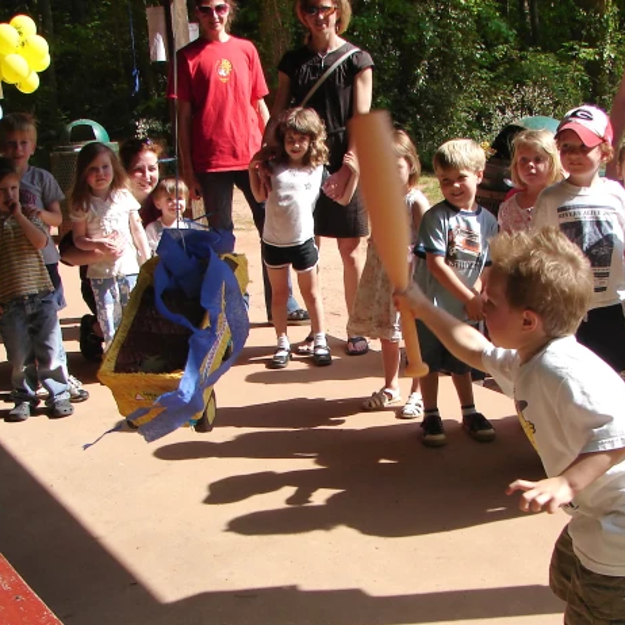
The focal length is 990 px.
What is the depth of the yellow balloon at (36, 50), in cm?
1028.9
